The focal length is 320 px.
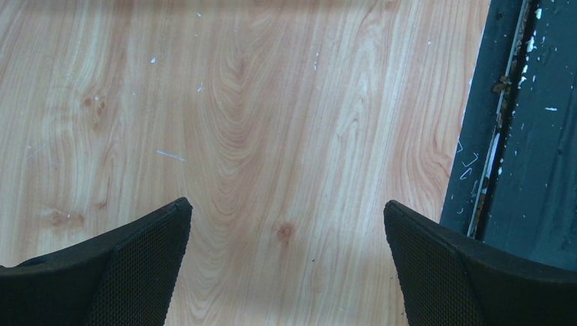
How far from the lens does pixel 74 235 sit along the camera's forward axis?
245 millimetres

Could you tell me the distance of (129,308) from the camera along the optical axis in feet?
0.306

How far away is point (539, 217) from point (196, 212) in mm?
264

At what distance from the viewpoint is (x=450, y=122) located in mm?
243

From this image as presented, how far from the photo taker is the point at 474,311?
0.077 metres

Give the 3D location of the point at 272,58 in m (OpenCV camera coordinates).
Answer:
(-0.012, -0.077, 0.239)

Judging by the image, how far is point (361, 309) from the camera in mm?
251

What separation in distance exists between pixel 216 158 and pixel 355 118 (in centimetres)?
10.8

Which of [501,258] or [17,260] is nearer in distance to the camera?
[501,258]

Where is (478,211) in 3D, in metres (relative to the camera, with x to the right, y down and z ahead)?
(0.152, 0.039, 0.257)

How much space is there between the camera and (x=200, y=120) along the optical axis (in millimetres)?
241

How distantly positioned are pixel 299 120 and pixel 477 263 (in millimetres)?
178

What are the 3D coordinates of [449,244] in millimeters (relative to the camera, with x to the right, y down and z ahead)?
(47, 24, 93)

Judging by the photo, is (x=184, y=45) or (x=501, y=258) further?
(x=184, y=45)

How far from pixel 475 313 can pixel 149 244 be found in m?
0.096

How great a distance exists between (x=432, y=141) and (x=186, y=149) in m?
0.185

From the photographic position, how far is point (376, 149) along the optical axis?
0.799ft

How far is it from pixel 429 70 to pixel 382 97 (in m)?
0.040

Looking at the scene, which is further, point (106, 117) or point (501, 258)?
point (106, 117)

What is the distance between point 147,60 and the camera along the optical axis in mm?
238

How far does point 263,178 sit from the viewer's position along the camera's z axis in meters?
0.244
